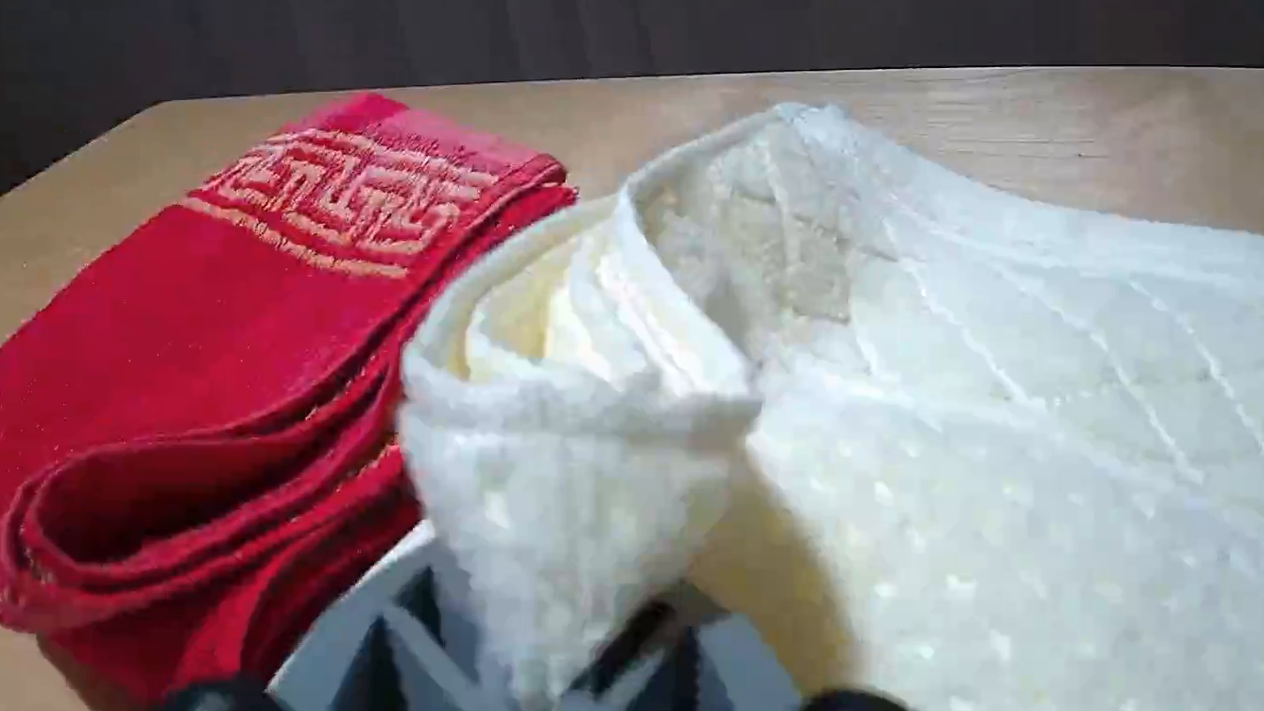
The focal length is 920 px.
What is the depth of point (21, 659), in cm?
22.7
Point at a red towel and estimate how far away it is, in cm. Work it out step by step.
Location: (178, 392)
Edge pixels: (3, 625), (536, 152)
Span in pixels = √((536 - 3)² + (625 - 152)²) = 713 px
Actual span ≈ 18.1 cm
Distance from the camera = focal length · actual span / span in pixels = 920 · 18.1 / 713 = 23.4 cm
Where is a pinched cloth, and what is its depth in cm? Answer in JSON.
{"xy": [557, 523], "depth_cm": 9.3}
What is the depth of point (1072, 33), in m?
0.832
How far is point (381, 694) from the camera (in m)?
0.088
